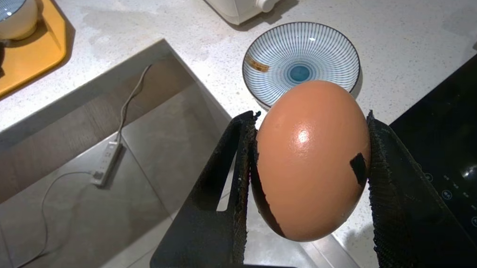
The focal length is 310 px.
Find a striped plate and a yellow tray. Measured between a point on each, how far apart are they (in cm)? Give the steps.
Striped plate: at (300, 52), depth ≈ 51.0 cm
Yellow tray: at (32, 53), depth ≈ 56.0 cm
Gap in the image plane ≈ 49.4 cm
Depth gap = 56.0 - 51.0 = 5.0 cm
Total distance = sqrt(gap in the image plane^2 + depth gap^2) = sqrt(49.4^2 + 5.0^2) = 49.7 cm
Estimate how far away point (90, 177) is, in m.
1.367
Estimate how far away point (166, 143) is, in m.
1.425
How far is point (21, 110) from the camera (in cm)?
50.5
